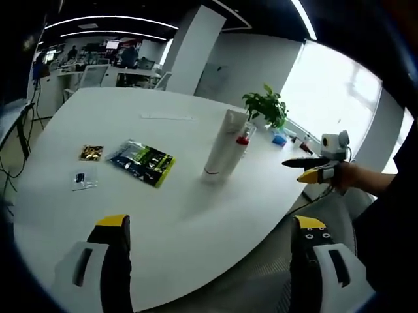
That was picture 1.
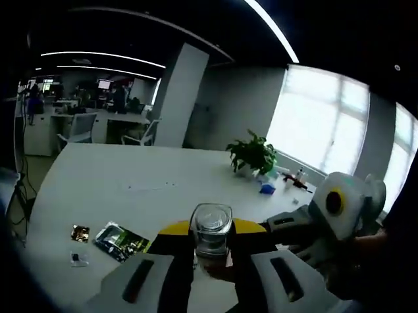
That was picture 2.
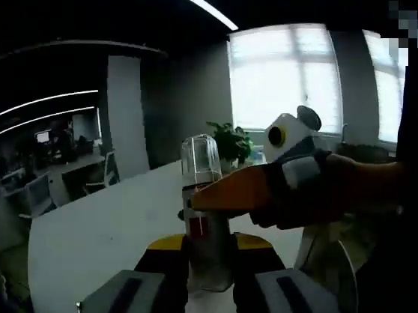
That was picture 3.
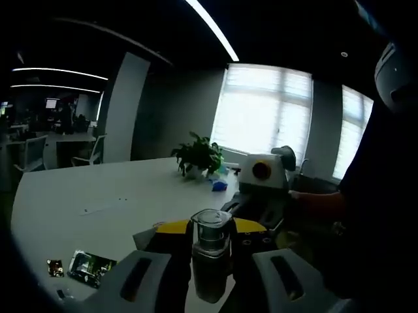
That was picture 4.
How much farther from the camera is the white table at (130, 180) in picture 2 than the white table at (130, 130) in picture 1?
20.0 centimetres.
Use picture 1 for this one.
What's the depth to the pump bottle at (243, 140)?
30.8 centimetres.
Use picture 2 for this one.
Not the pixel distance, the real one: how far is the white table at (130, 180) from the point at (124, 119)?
197.2 centimetres.
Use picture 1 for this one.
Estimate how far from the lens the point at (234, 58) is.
268.6 centimetres.
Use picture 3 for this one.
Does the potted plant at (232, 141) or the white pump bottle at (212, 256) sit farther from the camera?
The potted plant.
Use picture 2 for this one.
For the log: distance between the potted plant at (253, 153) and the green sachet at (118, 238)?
95.5 centimetres.
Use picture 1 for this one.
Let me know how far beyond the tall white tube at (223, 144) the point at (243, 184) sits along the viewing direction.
10.5 centimetres.
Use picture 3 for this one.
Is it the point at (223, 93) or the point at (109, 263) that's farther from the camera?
The point at (223, 93).
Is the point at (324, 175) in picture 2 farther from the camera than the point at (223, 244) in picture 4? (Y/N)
Y.
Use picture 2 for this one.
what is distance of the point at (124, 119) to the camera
205.7 centimetres.
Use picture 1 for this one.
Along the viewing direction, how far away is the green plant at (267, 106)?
94.5 centimetres.
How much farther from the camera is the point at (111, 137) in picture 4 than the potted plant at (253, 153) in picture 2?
131.7 centimetres.
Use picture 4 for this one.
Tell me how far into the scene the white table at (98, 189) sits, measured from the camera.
54.7 centimetres.
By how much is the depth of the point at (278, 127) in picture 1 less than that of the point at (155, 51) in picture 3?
148.9 centimetres.
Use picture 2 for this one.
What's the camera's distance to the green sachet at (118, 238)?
29.4 centimetres.
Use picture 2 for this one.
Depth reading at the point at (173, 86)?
260.4 centimetres.
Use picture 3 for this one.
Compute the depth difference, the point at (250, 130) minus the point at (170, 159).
-110.9 centimetres.
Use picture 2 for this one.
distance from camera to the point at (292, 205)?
80.1 centimetres.
